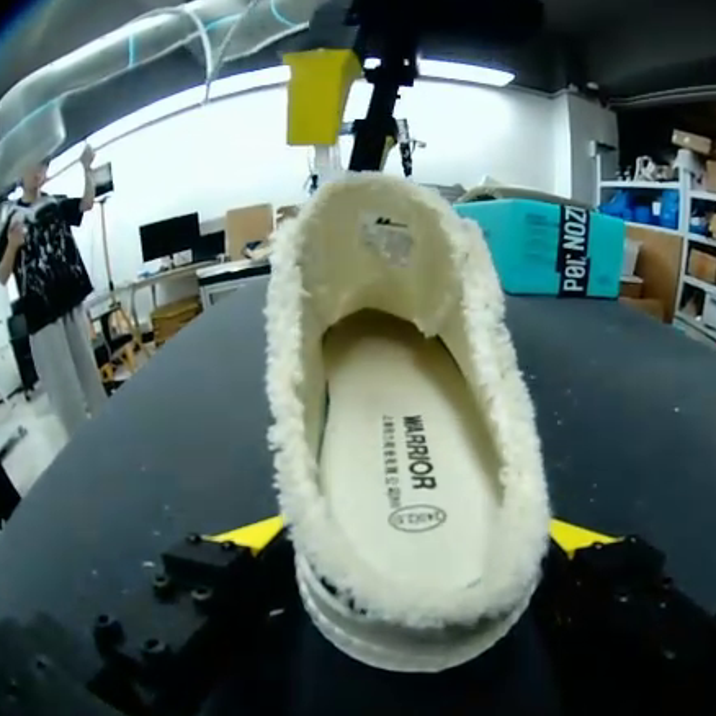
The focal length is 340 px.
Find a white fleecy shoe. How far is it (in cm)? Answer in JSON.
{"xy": [411, 481], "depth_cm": 11.0}
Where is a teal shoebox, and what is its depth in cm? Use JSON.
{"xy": [553, 247], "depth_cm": 45.1}
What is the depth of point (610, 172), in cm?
284.5
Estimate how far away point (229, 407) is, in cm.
20.7
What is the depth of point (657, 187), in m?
2.061
